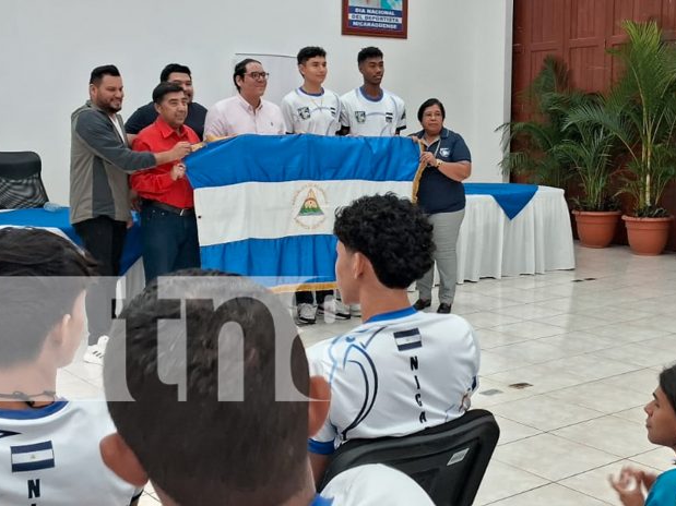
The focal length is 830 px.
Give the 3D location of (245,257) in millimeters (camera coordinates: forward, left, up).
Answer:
(4851, 541, -29)

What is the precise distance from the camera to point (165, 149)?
442 centimetres

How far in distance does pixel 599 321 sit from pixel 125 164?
3113 millimetres

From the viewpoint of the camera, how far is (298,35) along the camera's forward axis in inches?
327

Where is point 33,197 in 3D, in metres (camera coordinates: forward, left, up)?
(5.94, 2.17, 0.39)

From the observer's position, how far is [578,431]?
11.0 feet

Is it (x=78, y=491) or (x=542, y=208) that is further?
(x=542, y=208)

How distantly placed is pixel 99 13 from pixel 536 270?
14.2 feet

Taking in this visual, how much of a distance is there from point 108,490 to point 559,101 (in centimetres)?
830

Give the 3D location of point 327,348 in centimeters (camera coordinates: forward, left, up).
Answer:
(158, 2, -18)

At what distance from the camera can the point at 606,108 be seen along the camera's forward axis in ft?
27.3

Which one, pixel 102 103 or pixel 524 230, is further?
pixel 524 230

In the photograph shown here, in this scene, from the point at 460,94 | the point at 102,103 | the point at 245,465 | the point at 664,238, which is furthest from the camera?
the point at 460,94

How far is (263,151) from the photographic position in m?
4.81

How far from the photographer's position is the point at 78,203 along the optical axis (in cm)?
421

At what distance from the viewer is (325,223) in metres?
5.12

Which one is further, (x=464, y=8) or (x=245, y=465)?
(x=464, y=8)

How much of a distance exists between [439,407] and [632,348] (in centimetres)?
336

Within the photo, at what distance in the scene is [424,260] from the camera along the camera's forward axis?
1.88 metres

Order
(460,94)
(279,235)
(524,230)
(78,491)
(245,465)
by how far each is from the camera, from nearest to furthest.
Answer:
(245,465), (78,491), (279,235), (524,230), (460,94)

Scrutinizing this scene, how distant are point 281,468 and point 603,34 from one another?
9.04 m

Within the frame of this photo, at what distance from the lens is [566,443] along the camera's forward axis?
10.6 ft

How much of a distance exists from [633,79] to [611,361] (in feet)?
14.8
